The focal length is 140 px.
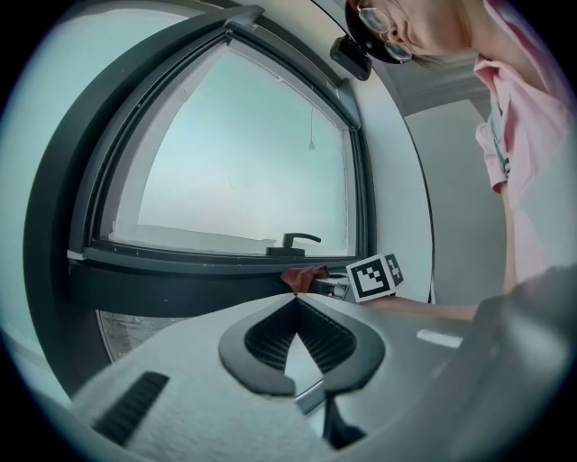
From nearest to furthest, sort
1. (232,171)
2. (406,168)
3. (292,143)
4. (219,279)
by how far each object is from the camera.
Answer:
(219,279) → (232,171) → (292,143) → (406,168)

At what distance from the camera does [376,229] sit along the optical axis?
61.0 cm

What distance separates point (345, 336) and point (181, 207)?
0.318 m

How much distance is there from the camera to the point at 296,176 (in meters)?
0.433

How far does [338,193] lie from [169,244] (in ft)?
2.074

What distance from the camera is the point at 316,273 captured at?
284 millimetres

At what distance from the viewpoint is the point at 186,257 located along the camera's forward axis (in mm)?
181

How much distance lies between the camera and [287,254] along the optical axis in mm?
339

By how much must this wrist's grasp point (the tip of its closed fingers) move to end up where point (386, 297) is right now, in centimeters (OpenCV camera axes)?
(13.7, 5.0, 6.4)

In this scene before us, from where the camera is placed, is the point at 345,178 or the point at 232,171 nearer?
the point at 232,171

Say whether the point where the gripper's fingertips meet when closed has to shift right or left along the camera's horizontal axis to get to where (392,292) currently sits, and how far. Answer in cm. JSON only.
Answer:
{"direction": "right", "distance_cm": 14.2}

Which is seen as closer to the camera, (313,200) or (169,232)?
(169,232)

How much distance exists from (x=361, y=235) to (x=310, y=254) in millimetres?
296

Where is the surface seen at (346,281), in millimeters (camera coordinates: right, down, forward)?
(102, 96, 237)

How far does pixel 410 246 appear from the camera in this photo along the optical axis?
0.502 metres

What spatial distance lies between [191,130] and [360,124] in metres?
0.896

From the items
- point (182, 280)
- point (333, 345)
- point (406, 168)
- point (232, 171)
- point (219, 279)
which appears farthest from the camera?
point (406, 168)

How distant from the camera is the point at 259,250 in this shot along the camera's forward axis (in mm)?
328

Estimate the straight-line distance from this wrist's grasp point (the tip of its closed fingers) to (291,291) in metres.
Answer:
0.215

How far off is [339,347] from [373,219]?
2.184 feet

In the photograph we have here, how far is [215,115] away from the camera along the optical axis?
265mm

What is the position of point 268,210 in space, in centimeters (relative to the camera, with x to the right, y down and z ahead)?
(-6.5, -5.3, 35.8)

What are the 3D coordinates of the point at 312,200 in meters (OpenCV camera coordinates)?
(0.072, -0.107, 0.479)

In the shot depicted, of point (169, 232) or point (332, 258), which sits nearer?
point (169, 232)

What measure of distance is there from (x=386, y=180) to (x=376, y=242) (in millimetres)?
323

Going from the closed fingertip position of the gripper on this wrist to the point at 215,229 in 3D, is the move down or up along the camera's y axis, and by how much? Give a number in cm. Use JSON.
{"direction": "up", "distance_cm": 5.5}

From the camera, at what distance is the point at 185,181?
0.759ft
